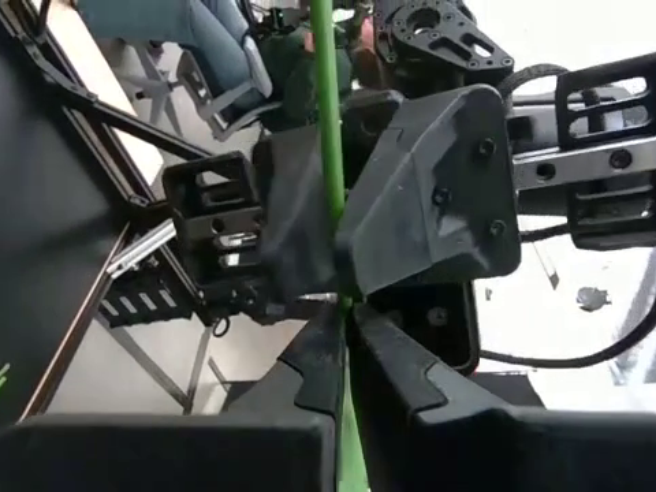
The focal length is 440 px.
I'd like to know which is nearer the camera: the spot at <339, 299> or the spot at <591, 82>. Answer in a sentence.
The spot at <339, 299> sits closer.
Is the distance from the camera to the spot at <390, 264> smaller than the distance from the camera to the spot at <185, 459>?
No
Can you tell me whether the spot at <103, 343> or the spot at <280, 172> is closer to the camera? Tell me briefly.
Looks like the spot at <280, 172>.
